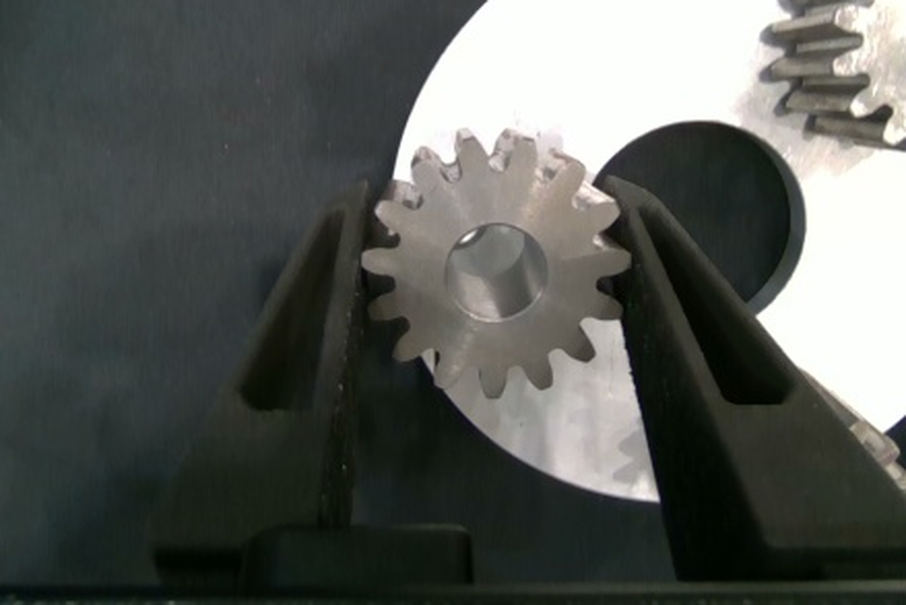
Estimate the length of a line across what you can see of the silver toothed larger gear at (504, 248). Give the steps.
Real size ≈ 3.7 cm
Edge pixels: (435, 358), (563, 156)
Apparent size = √((563 − 435)² + (358 − 156)²) = 239 px
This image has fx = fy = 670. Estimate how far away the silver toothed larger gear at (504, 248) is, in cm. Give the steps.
Depth = focal length × real size / apparent size = 670 × 3.7 / 239 = 10.4 cm
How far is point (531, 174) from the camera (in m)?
0.10
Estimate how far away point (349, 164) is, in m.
0.16
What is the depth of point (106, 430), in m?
0.18
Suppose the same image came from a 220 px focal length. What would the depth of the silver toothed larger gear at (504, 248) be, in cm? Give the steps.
Depth = focal length × real size / apparent size = 220 × 3.7 / 239 = 3.4 cm
